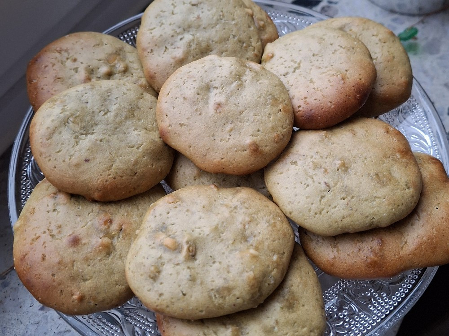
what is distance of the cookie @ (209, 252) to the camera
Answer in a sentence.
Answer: The cookie @ (209, 252) is at a depth of 0.308m.
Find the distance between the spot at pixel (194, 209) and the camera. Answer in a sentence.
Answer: Along the camera's viewing axis, the spot at pixel (194, 209) is 0.320m out.
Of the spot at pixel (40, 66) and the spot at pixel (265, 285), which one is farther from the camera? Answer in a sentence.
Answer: Between the spot at pixel (265, 285) and the spot at pixel (40, 66), the object deeper in the scene is the spot at pixel (40, 66).
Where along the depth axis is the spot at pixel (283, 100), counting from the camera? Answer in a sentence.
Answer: Relative to the camera, the spot at pixel (283, 100) sits at a depth of 0.340m.
